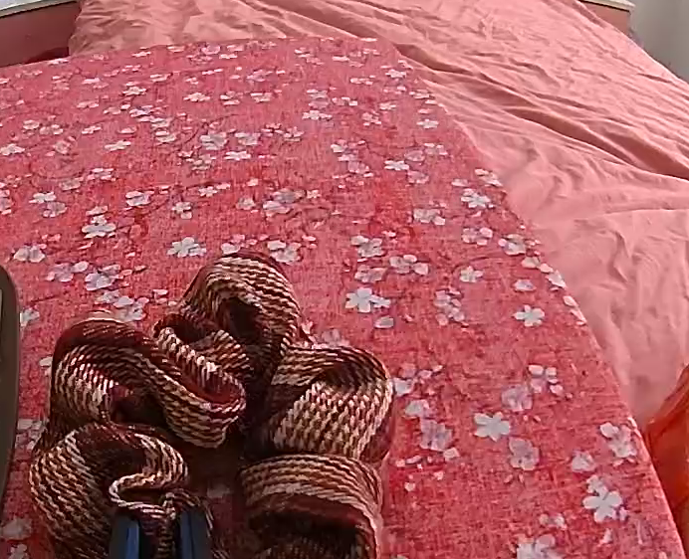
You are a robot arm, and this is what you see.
From where this photo was taken, how far away is the surface at (155, 163)?
=> Estimated at 9.6 inches.
How far into the scene is the surface at (214, 103), counting from the camera?
=> Its depth is about 11.5 inches.
Is the camera closer to the surface at (320, 159) than to the surface at (317, 510)?
=> nope
